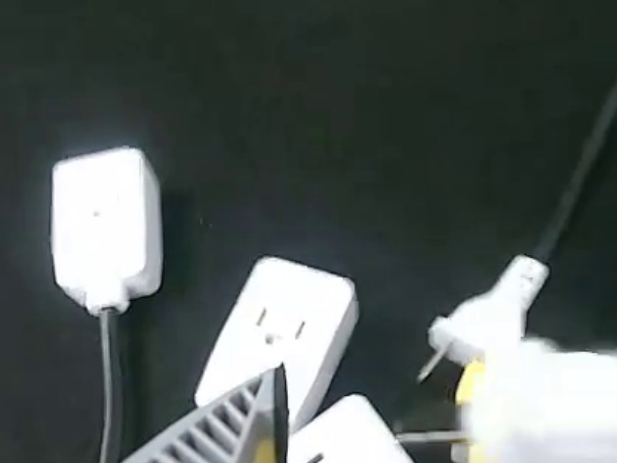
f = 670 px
(1) Need depth of the spot at pixel <202, 168> from the camera. Use a full sentence.
Solution: The spot at pixel <202, 168> sits 10 inches from the camera.
(2) From the camera, how far is the spot at pixel <211, 195>? Use a full sentence.
Solution: The spot at pixel <211, 195> has a depth from the camera of 10 inches.
(3) What's the depth of the spot at pixel <54, 141> in this frame? Use a full sentence.
Solution: The spot at pixel <54, 141> is at a depth of 11 inches.
(4) Say the depth of the spot at pixel <527, 147>. Use a full sentence.
Solution: The z-distance from the camera to the spot at pixel <527, 147> is 10 inches.
(5) Tell me the distance from the camera to the spot at pixel <269, 107>. Use a full sentence.
Solution: The photo places the spot at pixel <269, 107> at a depth of 11 inches.
(6) How far is the spot at pixel <410, 63> from me, looking through this camera? Use a full sentence.
Solution: The spot at pixel <410, 63> is at a depth of 11 inches.
(7) Distance of the spot at pixel <418, 104> from the lens? Use a full sentence.
Solution: The camera sees the spot at pixel <418, 104> at a depth of 10 inches.
